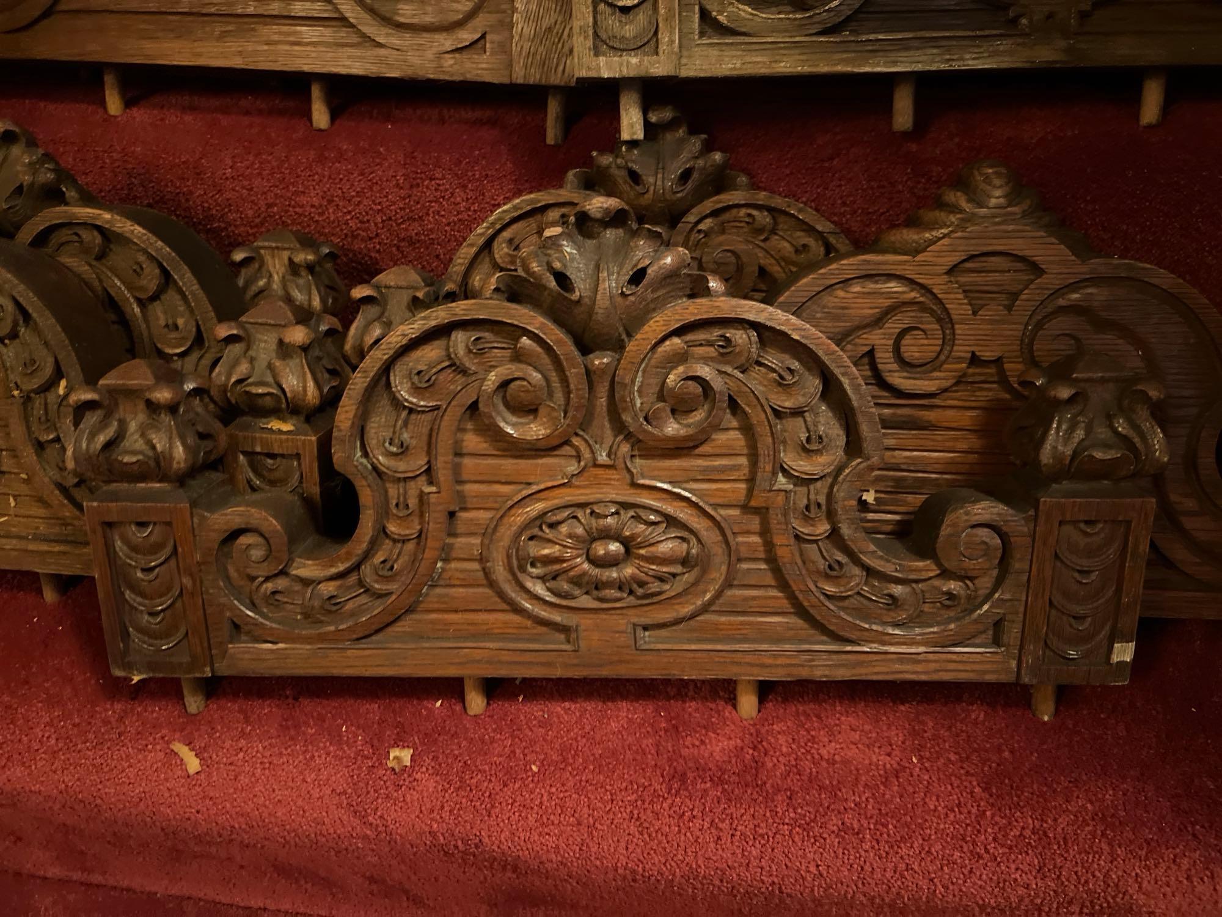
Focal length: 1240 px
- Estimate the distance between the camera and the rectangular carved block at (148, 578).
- 72.6 centimeters.
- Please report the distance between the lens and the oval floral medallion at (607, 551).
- 71.7 centimeters.
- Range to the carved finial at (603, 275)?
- 70.2 centimeters.
